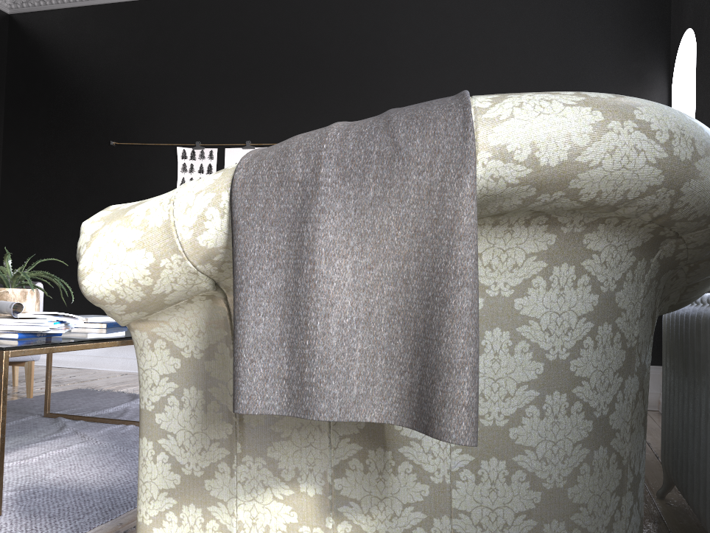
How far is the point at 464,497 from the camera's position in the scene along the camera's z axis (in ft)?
3.88

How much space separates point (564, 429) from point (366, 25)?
5010 millimetres

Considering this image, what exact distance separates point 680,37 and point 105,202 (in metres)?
5.05

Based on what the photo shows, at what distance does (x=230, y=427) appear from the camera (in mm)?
1294

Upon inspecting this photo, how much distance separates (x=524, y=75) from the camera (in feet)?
17.1

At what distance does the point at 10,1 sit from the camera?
666cm

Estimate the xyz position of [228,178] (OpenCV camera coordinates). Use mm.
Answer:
(-212, -148, 1100)

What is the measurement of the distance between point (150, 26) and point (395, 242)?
6012mm

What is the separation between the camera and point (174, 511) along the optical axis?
1.33 meters

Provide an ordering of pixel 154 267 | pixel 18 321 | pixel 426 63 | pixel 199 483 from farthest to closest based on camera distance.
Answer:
pixel 426 63 → pixel 18 321 → pixel 199 483 → pixel 154 267

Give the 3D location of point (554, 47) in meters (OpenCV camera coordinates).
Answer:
(1.58, -1.72, 5.16)

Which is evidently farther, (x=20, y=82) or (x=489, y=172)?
(x=20, y=82)

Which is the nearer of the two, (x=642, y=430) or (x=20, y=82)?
(x=642, y=430)

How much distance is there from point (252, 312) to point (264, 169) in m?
0.23

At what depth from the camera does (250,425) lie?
128 cm

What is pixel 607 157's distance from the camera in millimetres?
1010

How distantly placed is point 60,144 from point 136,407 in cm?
340

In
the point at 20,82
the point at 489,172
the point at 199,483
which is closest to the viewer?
the point at 489,172

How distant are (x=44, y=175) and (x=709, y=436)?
20.8 feet

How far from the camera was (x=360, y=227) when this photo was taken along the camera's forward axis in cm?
102

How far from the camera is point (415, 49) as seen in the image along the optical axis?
548 centimetres

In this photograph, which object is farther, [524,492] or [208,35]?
[208,35]

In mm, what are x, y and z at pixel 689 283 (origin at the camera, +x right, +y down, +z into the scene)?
(822, 42, 1595)
